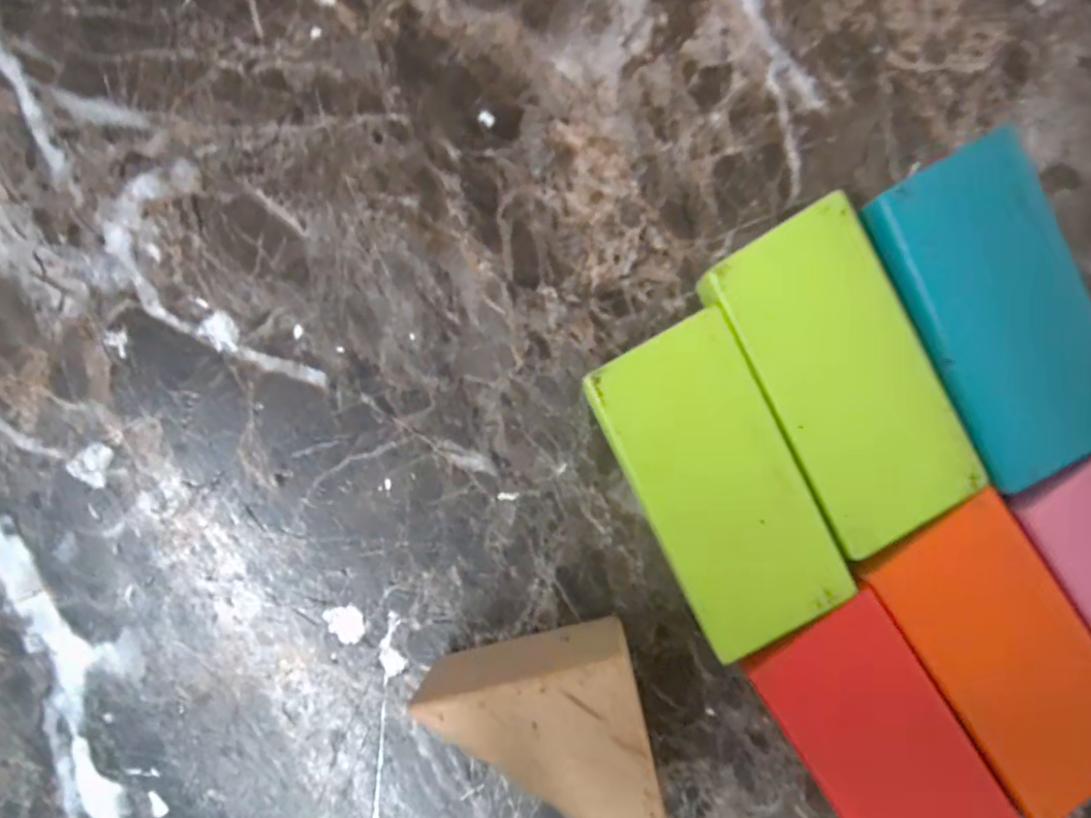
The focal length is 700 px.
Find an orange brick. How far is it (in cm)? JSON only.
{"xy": [971, 596], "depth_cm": 13.6}
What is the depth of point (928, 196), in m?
0.131
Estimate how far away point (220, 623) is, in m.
0.152
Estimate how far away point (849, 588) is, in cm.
13.6
